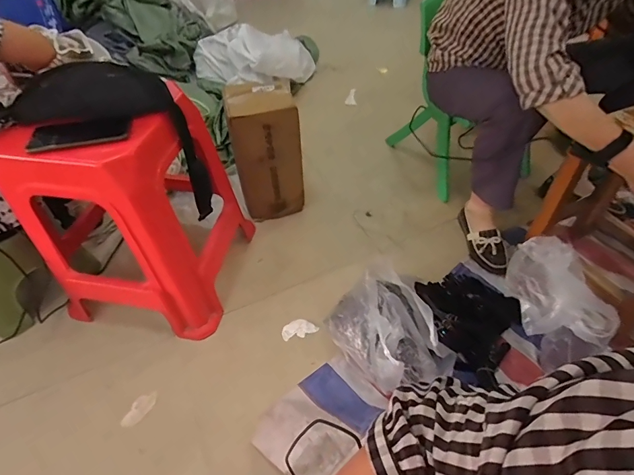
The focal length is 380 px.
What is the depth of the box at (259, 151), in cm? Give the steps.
Edge pixels: (256, 82), (276, 218)
Actual span ≈ 39.9 cm
Span in pixels = √((276 - 256)² + (218 - 82)²) = 137 px
Depth = focal length × actual span / span in pixels = 380 × 39.9 / 137 = 110.7 cm
